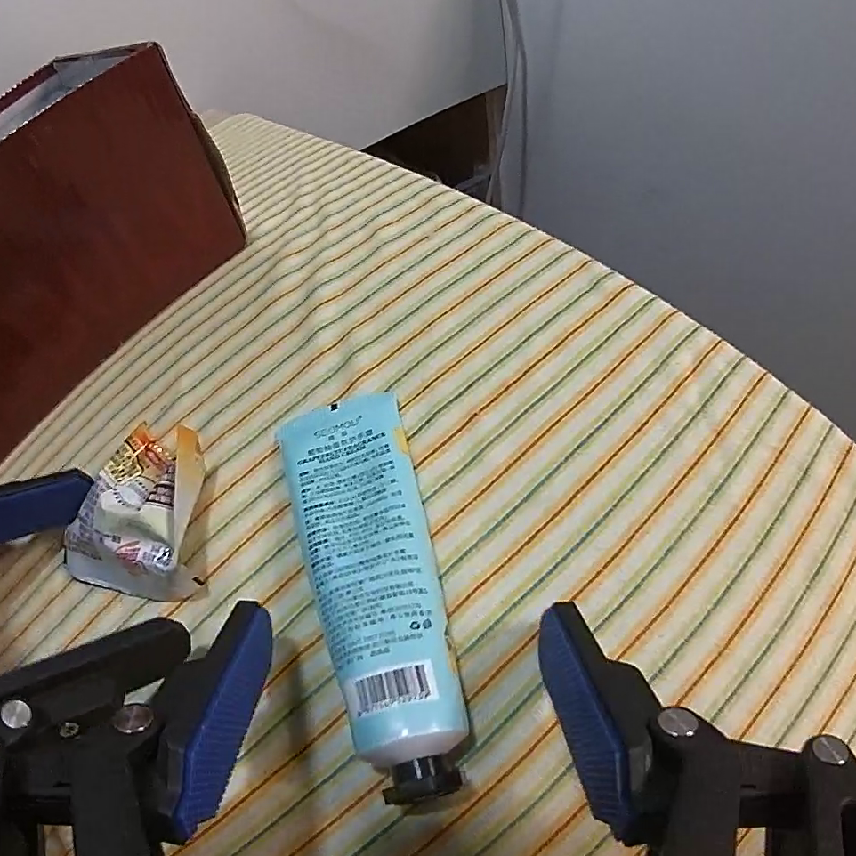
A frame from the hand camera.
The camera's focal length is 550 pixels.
Prompt: How much is the width of the blue tube in millimeters?
Response: 31

Prompt: Could you work out the distance between the blue tube at column 374, row 591 and the striped cloth at column 712, row 475 in millimeters?
Response: 101

